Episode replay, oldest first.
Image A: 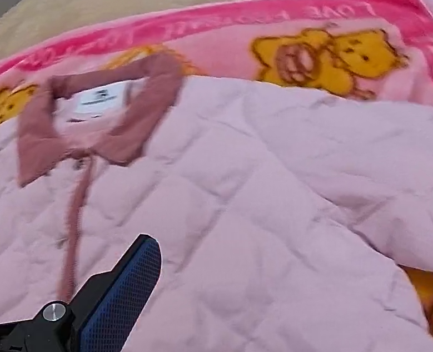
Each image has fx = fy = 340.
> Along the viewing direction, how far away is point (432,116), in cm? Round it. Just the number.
26
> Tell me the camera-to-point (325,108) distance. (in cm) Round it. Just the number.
30
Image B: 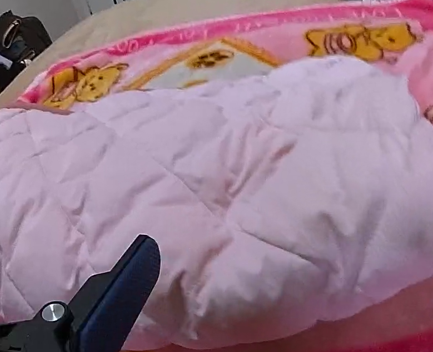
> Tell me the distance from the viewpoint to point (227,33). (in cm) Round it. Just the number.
71
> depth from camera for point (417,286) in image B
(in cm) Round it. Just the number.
20
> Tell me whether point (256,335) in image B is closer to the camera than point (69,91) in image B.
Yes
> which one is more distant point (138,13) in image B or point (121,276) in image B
point (138,13) in image B
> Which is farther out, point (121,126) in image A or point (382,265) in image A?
point (121,126) in image A
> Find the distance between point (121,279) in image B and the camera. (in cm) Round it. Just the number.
10
